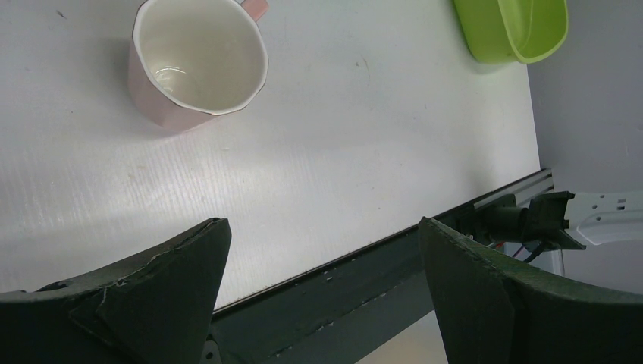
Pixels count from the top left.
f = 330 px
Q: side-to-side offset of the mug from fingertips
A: 5 in left, more or less.
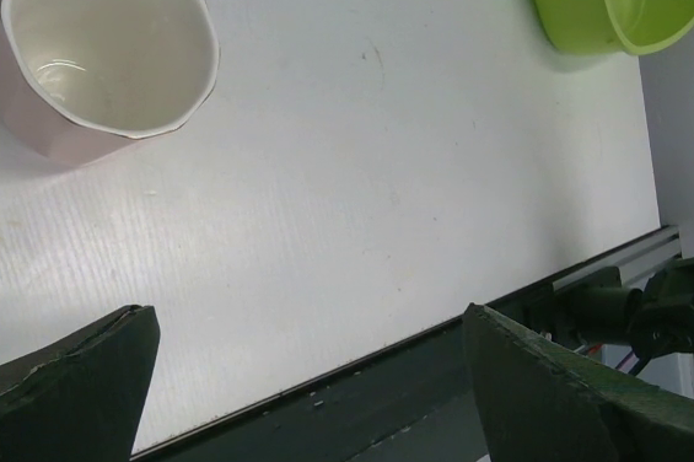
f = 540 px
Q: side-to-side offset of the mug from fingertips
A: 4 in left, more or less.
